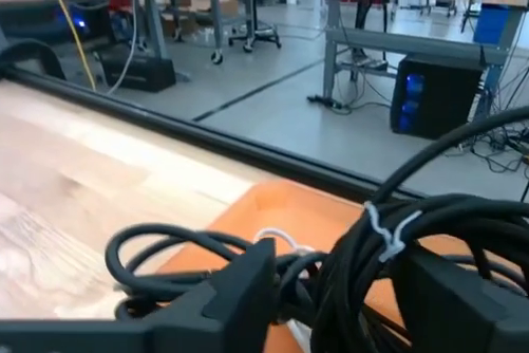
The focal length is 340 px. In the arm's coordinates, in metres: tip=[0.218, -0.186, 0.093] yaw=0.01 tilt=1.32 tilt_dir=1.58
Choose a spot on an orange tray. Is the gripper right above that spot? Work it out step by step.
Orange tray: pixel (281, 205)
Going straight down, the gripper lands at: (331, 250)
Error right in the picture ~ -0.022 m
Error up in the picture ~ 0.100 m
Picture right, in the arm's axes = (cos(yaw), sin(yaw)) = (cos(0.01), sin(0.01)) = (1.000, 0.010)
Picture up, in the arm's axes = (-sin(yaw), cos(yaw)) = (-0.010, 1.000)
Move = error right * picture right + error up * picture up = -0.022 * (1.000, 0.010) + 0.100 * (-0.010, 1.000) = (-0.023, 0.100) m
New position = tip + move = (0.218, -0.186) + (-0.023, 0.100) = (0.195, -0.086) m
Distance to move = sqrt((-0.023)**2 + 0.100**2) = 0.103 m
Lined up (within 0.02 m)? 0.103 >= 0.02, so no
